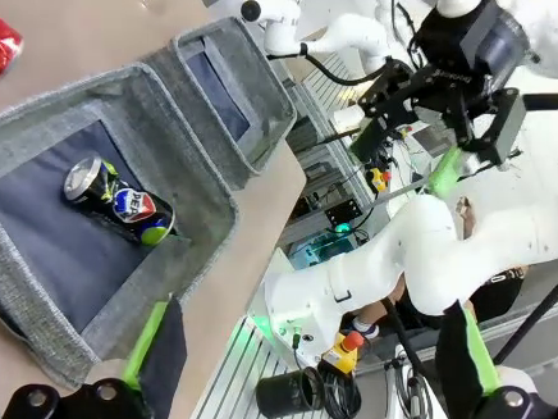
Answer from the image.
3D dist the dark can at pixel [120, 203] to the spot at pixel [513, 115] = 36.1 cm
the dark can at pixel [120, 203] range from camera = 43.8 cm
the spot at pixel [513, 115] z distance from camera = 32.9 cm
